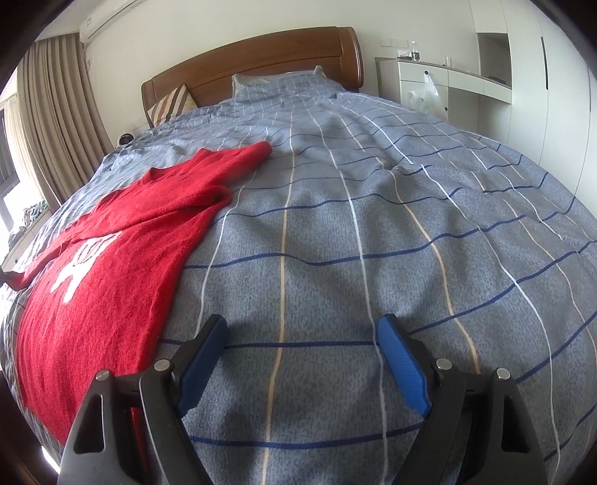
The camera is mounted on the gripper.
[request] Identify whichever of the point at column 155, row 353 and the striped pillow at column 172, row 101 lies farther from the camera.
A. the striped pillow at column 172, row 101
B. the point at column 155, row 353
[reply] A
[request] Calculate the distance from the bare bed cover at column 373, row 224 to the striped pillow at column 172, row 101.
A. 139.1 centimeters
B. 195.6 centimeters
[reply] B
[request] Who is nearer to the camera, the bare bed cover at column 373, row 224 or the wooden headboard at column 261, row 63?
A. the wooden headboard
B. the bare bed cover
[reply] B
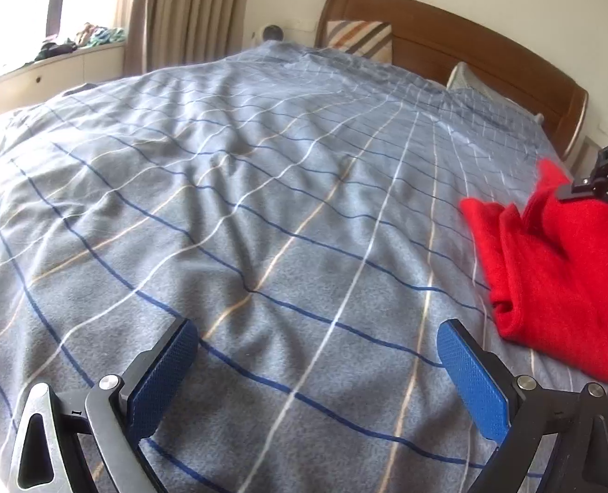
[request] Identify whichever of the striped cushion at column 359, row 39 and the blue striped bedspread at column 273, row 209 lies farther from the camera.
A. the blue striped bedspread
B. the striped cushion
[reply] B
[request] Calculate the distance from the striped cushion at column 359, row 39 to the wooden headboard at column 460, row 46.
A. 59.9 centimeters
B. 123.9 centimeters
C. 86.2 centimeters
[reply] A
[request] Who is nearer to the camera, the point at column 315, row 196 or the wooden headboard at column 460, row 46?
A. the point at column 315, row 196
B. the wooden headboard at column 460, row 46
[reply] A
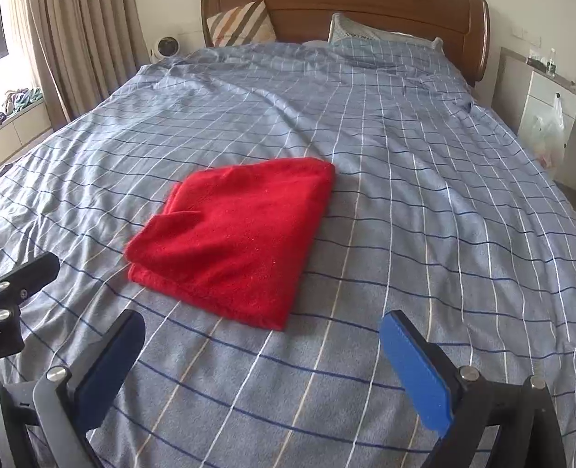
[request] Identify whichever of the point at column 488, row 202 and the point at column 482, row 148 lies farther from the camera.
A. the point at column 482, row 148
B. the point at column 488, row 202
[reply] A
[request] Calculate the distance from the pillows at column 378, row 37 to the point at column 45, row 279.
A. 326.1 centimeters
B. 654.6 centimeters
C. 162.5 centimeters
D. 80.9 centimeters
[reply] C
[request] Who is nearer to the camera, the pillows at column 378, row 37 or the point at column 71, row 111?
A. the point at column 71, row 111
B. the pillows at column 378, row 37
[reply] B
